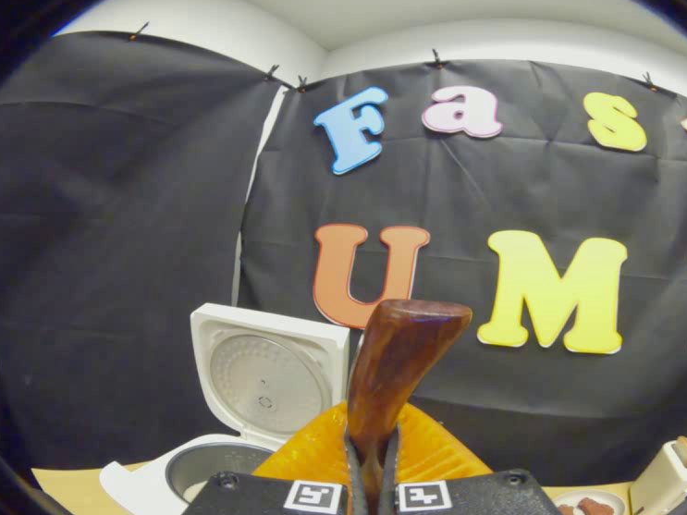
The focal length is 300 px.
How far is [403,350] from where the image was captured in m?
0.084

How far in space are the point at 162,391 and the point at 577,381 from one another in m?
1.206

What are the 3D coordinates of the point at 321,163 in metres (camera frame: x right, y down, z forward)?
(-0.073, -0.336, 0.881)

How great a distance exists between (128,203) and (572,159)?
140.1cm

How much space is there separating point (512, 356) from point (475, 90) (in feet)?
2.903

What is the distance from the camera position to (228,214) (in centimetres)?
90.0

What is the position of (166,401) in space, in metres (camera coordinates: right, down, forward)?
(-0.618, 0.528, 0.752)

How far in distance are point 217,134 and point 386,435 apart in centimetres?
112.1

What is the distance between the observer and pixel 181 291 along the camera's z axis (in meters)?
0.818

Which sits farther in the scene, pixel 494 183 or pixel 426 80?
pixel 426 80

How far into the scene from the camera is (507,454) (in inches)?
18.27

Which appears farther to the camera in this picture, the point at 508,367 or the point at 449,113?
the point at 449,113

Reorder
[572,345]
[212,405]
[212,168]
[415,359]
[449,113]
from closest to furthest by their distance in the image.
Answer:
[415,359] < [212,405] < [572,345] < [449,113] < [212,168]

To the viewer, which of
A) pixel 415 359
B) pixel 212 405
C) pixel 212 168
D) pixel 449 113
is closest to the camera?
pixel 415 359

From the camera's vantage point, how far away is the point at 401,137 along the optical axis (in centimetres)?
80.4

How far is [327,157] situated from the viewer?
87.6 cm

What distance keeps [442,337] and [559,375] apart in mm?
651

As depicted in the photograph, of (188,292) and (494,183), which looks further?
(188,292)

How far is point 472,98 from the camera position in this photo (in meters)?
0.725

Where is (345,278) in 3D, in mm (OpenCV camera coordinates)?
(5, 62, 754)

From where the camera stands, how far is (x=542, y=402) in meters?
0.472

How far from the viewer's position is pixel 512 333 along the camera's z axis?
1.851 feet

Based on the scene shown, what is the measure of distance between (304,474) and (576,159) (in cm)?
88.7
